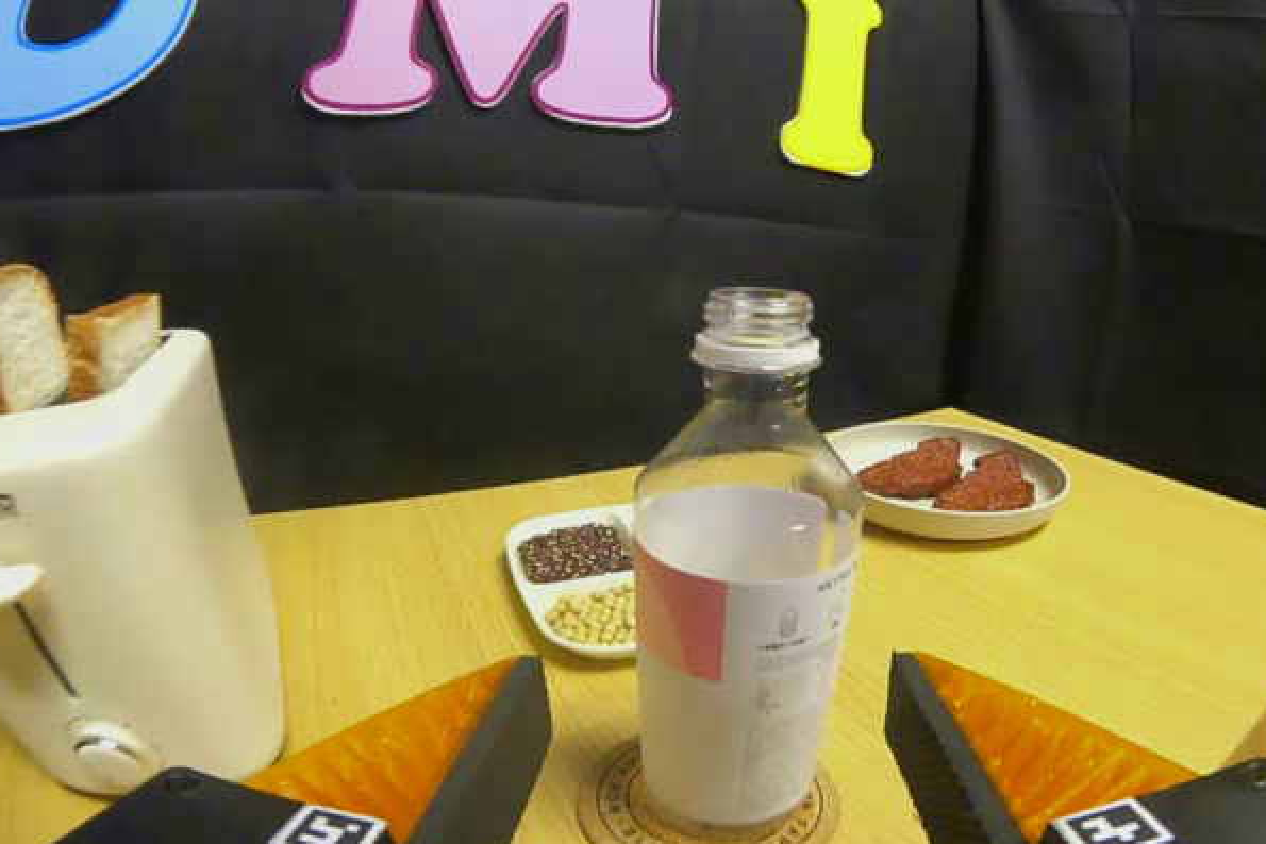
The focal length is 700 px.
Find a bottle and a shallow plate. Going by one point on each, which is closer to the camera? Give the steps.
Bottle: at (747, 509), depth ≈ 15.4 cm
Shallow plate: at (871, 445), depth ≈ 61.3 cm
Depths: 15.4 < 61.3
Closer: bottle
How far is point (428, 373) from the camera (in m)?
0.554
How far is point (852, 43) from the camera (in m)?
0.828
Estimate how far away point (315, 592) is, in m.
0.298
